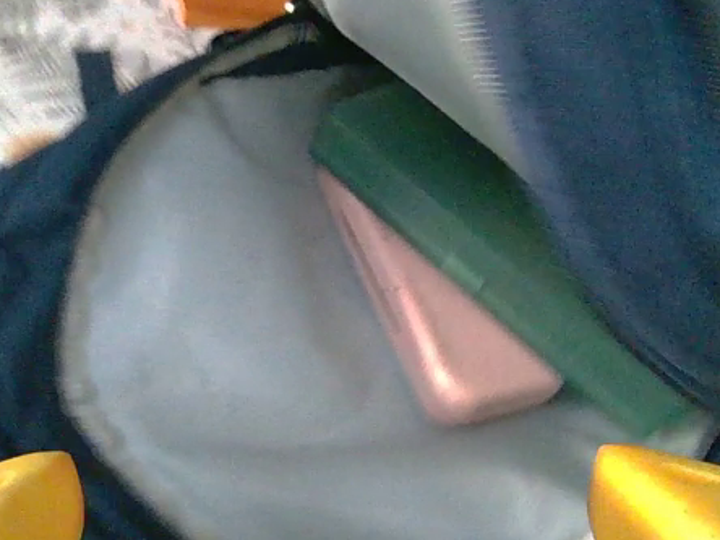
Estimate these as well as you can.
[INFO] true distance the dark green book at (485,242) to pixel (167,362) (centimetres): 13.8
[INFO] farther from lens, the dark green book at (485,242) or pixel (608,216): dark green book at (485,242)
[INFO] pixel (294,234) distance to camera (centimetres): 29.1
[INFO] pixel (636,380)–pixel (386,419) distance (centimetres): 9.9
